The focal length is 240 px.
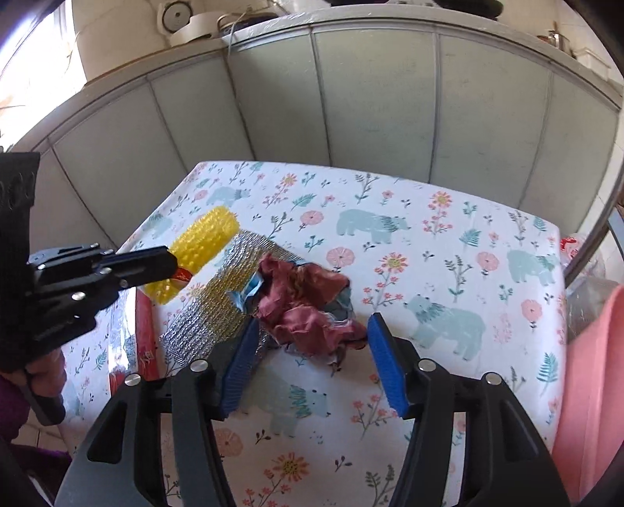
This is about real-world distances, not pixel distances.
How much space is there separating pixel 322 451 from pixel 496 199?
980 mm

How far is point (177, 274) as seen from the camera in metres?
0.141

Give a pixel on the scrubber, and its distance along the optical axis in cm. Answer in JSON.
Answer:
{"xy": [218, 300], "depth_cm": 18.1}

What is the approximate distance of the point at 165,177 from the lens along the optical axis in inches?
25.56

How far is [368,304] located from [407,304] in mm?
29

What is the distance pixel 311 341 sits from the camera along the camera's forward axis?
0.382 ft

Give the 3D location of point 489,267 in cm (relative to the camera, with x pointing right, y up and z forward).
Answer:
(15.1, -0.9, 16.5)

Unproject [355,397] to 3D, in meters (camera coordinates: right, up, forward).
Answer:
(0.026, -0.086, 0.128)

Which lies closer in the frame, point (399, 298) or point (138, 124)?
point (399, 298)

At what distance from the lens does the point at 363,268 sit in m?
0.189

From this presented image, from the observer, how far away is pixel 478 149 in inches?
24.17

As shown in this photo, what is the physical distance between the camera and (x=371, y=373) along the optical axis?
137 millimetres

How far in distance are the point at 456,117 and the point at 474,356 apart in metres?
0.767

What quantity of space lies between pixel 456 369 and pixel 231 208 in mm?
274

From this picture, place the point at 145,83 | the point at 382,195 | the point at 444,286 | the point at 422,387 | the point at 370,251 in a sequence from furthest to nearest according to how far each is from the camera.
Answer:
the point at 145,83 → the point at 382,195 → the point at 370,251 → the point at 444,286 → the point at 422,387

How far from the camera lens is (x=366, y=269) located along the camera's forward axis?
0.188 m

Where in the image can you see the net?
(203, 246)

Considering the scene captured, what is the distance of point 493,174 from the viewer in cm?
64.4

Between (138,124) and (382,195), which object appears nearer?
(382,195)
